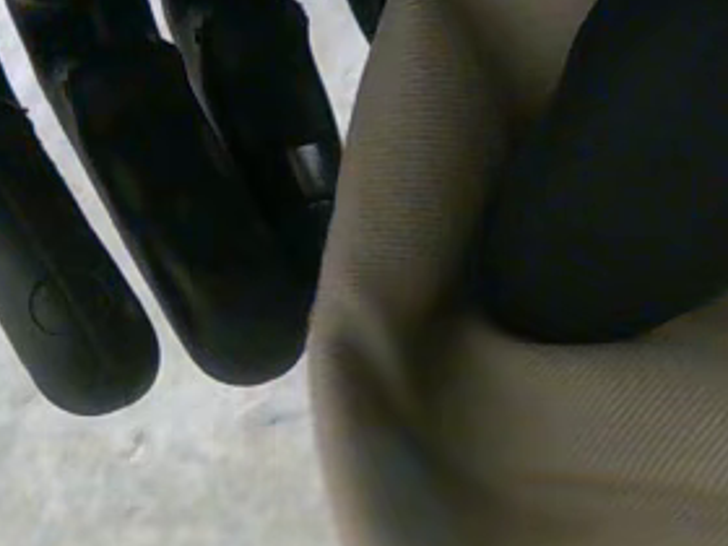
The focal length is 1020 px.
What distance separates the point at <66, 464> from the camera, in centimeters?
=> roughly 81.1 cm
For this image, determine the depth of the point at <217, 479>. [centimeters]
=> roughly 86.7 cm
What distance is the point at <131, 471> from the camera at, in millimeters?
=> roughly 833 mm
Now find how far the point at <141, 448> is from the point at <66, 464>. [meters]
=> roughly 0.064 m
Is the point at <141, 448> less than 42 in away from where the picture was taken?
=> yes
